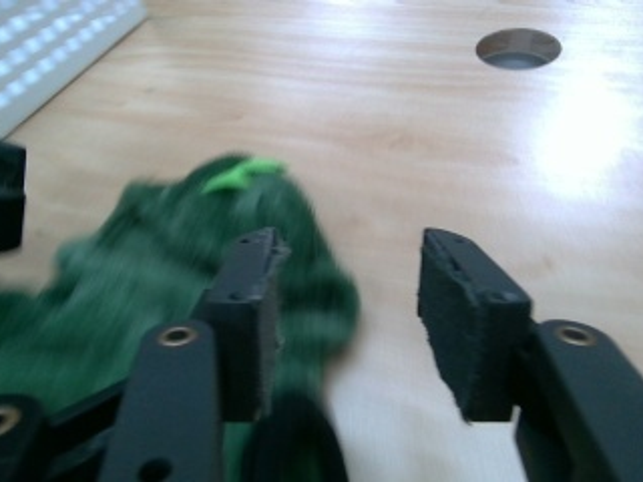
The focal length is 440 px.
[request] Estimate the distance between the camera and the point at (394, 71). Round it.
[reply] 11 inches.
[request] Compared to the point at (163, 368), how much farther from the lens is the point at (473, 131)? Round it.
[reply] 7 inches.
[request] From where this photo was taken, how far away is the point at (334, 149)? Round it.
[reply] 10 inches.
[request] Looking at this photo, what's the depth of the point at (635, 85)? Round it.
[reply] 9 inches.
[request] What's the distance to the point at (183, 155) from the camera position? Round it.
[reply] 10 inches.
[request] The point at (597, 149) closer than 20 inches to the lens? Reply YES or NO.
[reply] YES.
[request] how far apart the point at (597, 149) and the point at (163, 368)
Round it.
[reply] 9 inches.
